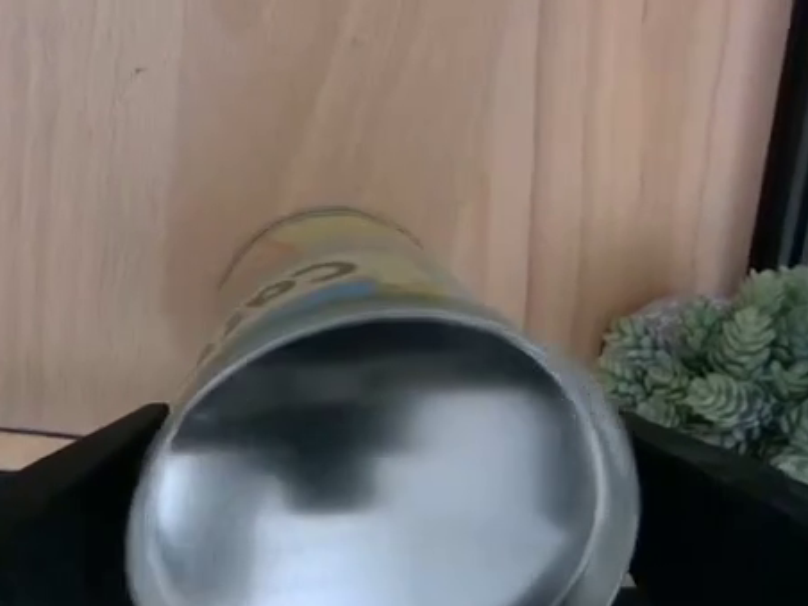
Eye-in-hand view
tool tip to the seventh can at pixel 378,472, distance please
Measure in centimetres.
2.3cm

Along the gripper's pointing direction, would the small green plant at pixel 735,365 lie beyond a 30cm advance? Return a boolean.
false

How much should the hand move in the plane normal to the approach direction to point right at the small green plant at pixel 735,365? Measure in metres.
0.163m to the right, then 0.047m down

